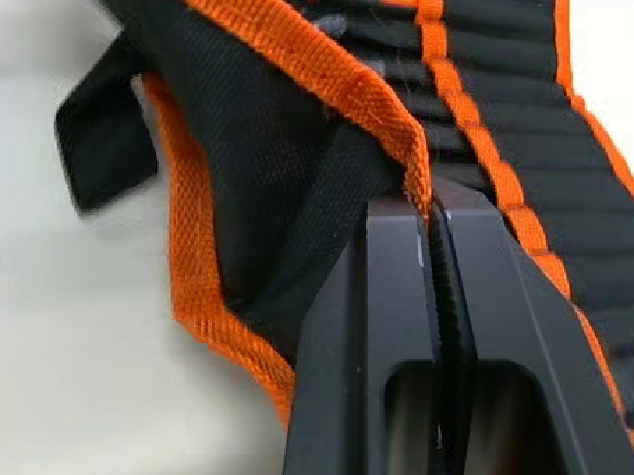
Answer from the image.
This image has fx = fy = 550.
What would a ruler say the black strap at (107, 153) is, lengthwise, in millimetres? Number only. 36
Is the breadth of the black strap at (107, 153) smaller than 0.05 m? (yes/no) Yes
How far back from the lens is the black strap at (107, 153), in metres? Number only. 0.139
